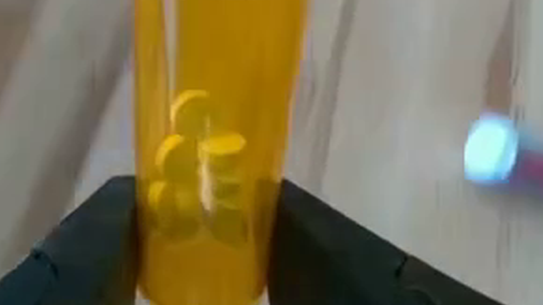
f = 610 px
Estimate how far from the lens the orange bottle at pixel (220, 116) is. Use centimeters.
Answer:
~8.4 centimeters
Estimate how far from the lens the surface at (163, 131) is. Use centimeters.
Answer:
~8.6 centimeters
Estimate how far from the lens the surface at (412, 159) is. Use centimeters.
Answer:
~28.9 centimeters
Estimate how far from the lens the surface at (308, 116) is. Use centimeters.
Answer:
~28.0 centimeters
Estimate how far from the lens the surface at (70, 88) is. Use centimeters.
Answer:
~25.2 centimeters
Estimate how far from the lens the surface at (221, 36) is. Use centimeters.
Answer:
~7.8 centimeters
